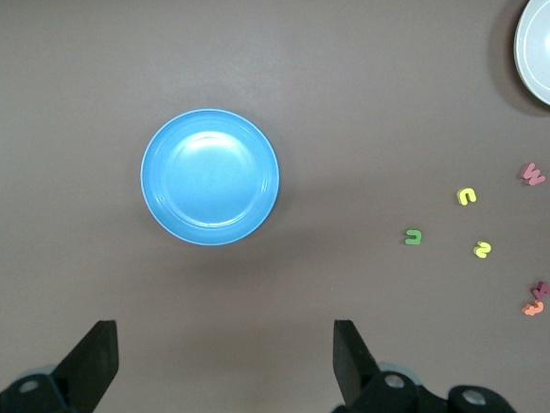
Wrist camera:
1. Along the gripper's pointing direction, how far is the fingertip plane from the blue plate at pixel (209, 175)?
Approximately 386 mm.
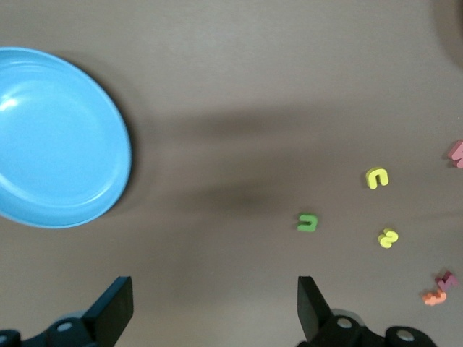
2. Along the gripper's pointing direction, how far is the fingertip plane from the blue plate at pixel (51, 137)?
Approximately 161 mm.
